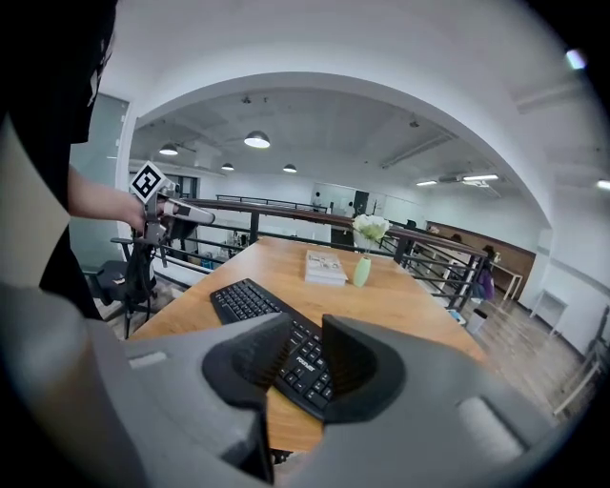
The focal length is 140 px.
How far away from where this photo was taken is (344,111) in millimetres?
2854

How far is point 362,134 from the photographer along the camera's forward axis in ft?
12.555

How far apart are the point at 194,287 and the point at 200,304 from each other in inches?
3.72

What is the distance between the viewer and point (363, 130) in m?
3.525

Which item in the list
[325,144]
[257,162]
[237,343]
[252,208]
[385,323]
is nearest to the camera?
[237,343]

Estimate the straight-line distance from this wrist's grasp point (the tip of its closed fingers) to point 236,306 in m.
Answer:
0.325

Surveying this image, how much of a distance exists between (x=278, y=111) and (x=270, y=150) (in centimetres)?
310.1

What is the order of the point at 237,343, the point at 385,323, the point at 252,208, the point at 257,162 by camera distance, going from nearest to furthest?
the point at 237,343
the point at 385,323
the point at 252,208
the point at 257,162

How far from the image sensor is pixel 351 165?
238.23 inches

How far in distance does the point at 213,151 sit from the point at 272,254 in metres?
6.277

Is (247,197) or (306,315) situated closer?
(306,315)

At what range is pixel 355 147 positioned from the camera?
482.2 centimetres

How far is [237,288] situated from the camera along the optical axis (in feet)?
1.377

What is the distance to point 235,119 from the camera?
135.85 inches

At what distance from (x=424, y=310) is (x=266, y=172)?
7.469 metres

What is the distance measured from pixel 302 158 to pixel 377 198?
13.371 ft

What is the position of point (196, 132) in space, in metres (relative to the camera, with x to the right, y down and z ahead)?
(-4.240, -4.286, 3.930)

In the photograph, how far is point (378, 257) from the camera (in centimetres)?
105.7

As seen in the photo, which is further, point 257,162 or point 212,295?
point 257,162

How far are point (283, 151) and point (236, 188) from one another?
3026 mm

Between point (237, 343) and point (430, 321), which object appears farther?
point (430, 321)

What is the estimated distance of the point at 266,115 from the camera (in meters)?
3.353

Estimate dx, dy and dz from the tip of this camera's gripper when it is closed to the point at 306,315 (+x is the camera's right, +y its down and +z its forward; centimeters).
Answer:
(0.7, 15.6, 28.3)

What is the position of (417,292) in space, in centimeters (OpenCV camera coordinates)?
(56.0, 24.4, 59.7)

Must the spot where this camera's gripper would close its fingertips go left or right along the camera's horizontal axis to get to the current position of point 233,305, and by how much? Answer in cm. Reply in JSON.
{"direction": "left", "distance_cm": 19.3}

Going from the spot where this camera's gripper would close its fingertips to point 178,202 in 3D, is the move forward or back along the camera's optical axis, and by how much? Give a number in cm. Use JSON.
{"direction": "forward", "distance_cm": 11.9}

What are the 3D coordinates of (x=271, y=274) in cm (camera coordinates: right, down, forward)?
(-14.5, 13.0, 57.7)
